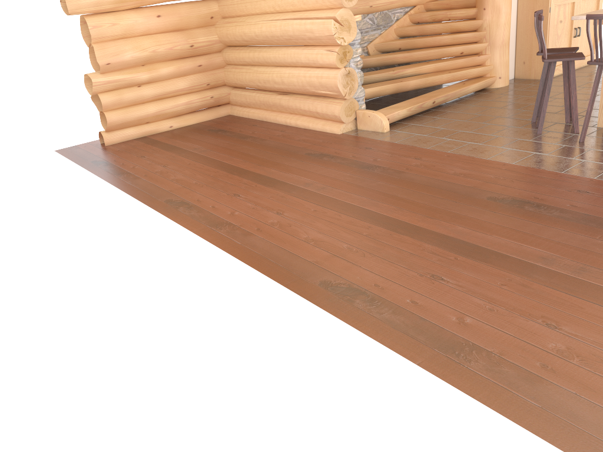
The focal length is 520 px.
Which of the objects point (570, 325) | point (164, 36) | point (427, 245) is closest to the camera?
point (570, 325)

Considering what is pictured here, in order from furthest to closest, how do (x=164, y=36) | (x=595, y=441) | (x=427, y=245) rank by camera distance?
1. (x=164, y=36)
2. (x=427, y=245)
3. (x=595, y=441)

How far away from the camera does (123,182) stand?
6461 millimetres

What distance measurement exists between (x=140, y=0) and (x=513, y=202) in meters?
6.65

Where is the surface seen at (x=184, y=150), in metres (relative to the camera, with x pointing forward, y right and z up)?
(7.58, -1.70, 1.10)

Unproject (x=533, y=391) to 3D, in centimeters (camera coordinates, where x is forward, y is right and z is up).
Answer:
(248, 110, -79)

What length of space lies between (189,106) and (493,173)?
5.72 metres

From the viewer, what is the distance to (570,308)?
9.93 feet

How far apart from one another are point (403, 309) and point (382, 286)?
0.30 metres

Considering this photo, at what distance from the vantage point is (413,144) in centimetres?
645

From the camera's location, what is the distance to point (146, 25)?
8.35 meters

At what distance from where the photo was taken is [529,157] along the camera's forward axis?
18.0ft

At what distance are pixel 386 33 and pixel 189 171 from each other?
4654 mm

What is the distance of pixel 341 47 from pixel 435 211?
3.38 m

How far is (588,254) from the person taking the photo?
3.56 m

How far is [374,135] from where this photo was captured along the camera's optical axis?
7046mm

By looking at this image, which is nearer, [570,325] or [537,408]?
[537,408]

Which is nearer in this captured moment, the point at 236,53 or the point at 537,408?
the point at 537,408

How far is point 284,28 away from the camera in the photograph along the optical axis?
24.5ft

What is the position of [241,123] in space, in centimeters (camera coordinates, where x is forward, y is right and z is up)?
(877, -100, 172)

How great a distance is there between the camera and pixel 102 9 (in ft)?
26.1

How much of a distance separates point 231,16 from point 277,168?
13.1 ft
